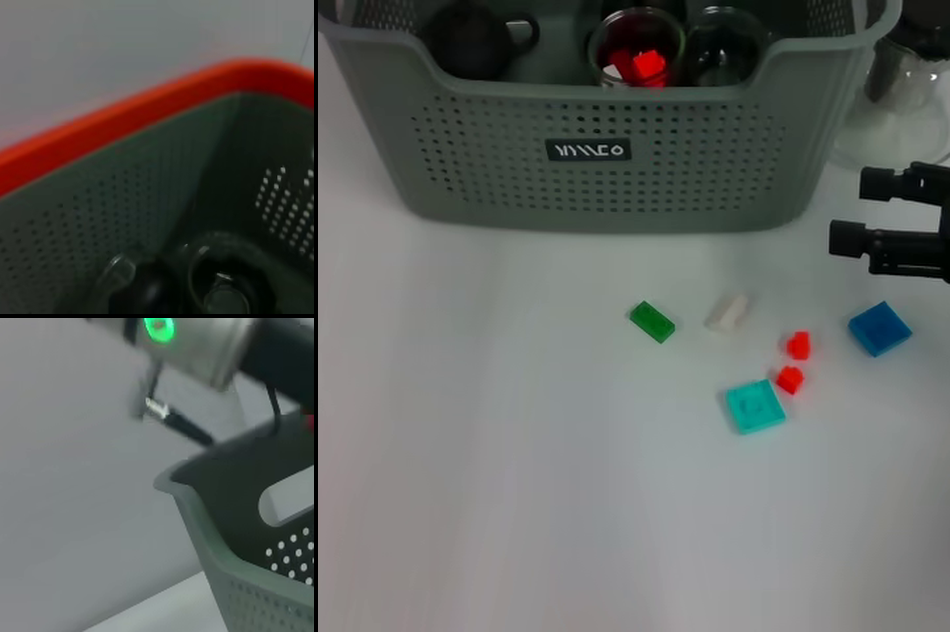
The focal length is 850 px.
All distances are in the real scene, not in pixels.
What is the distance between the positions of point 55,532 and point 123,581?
0.091 meters

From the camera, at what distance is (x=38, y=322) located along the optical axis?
84.1 centimetres

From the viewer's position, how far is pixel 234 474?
1.690 ft

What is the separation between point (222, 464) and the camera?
51.1 cm

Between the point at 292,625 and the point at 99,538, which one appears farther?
the point at 99,538

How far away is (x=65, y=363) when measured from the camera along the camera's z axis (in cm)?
85.5

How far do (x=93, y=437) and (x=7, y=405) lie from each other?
90mm

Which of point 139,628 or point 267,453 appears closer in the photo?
point 267,453

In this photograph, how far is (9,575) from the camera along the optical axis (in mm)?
861

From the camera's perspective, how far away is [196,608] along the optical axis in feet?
2.660

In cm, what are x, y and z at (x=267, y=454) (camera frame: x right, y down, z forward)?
(6.8, -1.3, 52.5)

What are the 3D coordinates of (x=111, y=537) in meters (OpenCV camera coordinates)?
(-0.048, 0.065, 0.891)

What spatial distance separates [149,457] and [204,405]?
0.082m

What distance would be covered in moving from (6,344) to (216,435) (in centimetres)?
23.7

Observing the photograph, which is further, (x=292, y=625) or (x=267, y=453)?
(x=267, y=453)

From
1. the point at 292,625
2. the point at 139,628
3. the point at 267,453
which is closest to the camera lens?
the point at 292,625

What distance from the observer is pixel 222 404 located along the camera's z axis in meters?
0.917

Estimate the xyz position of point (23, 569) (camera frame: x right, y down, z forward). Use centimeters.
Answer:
(-13.5, 9.6, 86.5)

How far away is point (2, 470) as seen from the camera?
0.847 meters

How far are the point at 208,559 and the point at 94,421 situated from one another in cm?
45.2

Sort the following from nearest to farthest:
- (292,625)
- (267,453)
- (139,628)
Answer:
(292,625) → (267,453) → (139,628)

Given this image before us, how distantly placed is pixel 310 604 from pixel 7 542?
0.562m

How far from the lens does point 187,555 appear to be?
922 mm
